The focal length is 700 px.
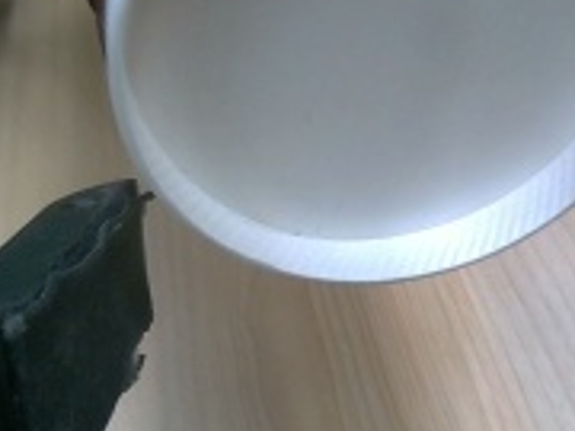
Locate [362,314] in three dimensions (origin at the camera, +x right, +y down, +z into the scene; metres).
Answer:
(0.025, 0.032, 0.230)

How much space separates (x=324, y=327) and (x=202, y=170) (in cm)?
15.4

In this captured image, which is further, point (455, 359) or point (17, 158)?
point (17, 158)

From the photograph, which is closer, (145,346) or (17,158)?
(145,346)

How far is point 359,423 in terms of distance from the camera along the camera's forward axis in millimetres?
209

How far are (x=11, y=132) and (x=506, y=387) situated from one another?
0.242 metres

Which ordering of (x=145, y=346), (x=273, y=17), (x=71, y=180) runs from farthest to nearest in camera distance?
(x=71, y=180), (x=145, y=346), (x=273, y=17)

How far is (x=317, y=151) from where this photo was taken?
8.6cm

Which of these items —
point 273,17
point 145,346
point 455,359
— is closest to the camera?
point 273,17

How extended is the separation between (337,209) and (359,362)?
138mm

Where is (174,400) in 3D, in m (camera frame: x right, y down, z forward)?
(-0.035, 0.058, 0.227)

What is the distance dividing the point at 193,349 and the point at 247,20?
0.578ft

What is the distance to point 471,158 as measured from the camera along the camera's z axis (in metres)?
0.088

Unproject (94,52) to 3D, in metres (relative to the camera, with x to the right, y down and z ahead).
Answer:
(-0.094, -0.081, 0.348)

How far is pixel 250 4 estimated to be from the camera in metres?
0.074

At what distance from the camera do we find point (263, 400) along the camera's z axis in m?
0.220

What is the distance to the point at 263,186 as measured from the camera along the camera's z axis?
87mm

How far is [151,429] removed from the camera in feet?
0.733

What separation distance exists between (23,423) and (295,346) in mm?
164

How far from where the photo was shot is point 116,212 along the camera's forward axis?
0.293 feet

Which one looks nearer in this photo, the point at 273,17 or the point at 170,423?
the point at 273,17

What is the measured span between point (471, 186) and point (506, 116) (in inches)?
0.41

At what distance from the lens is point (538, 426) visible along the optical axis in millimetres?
195
